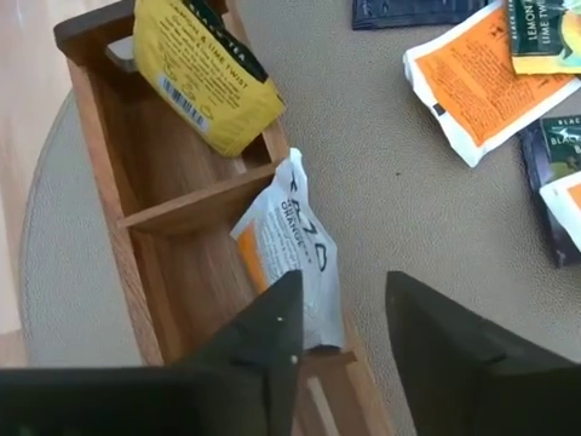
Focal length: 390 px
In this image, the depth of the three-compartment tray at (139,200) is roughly 18 centimeters.
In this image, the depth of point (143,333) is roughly 15 centimeters.
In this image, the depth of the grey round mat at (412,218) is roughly 19 centimeters.
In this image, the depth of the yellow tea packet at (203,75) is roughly 15 centimeters.
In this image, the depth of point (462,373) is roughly 6 centimeters.
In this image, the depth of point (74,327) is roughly 20 centimeters.
